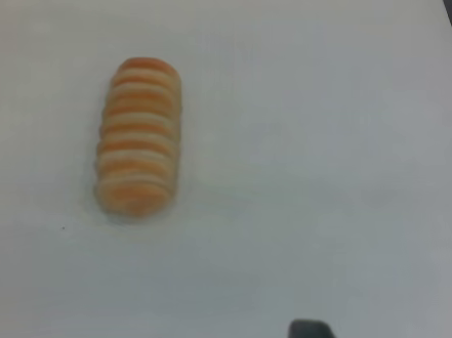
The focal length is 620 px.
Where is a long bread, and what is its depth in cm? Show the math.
Position in the image: (135, 135)
Edge pixels: (99, 136), (181, 141)
Size in the image = √((181 - 99)² + (141 - 136)²) = 82 px
Real size ≈ 6.3 cm
Depth = focal length × real size / size in the image = 620 × 6.3 / 82 = 47.6 cm
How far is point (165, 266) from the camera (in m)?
0.459
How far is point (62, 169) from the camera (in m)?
0.498
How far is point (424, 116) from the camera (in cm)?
55.4
